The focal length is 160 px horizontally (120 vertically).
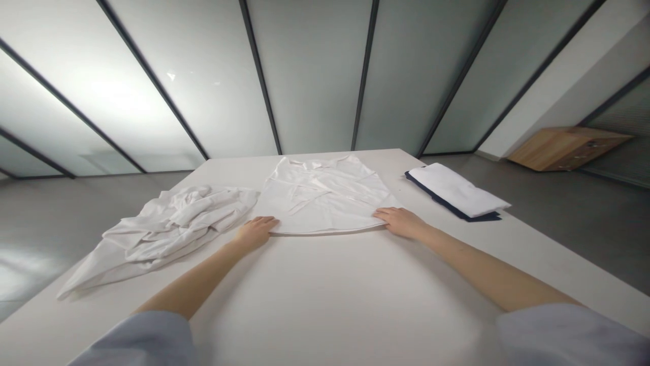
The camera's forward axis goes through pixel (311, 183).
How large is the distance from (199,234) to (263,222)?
177 millimetres

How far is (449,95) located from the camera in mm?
1681

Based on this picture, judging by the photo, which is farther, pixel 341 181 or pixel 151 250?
pixel 341 181

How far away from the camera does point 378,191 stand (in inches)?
23.79

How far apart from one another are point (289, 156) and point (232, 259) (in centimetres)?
72.1

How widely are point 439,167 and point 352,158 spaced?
384mm

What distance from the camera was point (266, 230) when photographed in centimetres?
42.7

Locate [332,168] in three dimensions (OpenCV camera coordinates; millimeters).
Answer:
(106, -99, 781)

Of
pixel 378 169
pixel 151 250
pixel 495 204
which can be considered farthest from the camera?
pixel 378 169

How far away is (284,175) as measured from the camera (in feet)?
2.453

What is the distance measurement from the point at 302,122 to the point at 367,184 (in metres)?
1.613

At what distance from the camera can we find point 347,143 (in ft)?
6.964

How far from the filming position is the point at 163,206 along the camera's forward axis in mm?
551

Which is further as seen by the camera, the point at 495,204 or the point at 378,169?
the point at 378,169

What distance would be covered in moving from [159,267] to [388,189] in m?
0.749

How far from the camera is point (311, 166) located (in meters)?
0.815

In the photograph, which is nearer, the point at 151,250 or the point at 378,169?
the point at 151,250

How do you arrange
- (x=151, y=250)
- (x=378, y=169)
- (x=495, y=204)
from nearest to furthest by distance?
(x=151, y=250) < (x=495, y=204) < (x=378, y=169)

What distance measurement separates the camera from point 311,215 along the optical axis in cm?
50.9

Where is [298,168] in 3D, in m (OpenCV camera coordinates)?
(-0.064, -0.108, 0.811)

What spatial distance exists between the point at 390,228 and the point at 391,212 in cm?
5.8

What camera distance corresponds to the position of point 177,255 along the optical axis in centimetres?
39.7

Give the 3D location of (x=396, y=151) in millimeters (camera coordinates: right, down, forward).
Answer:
(495, -249, 912)
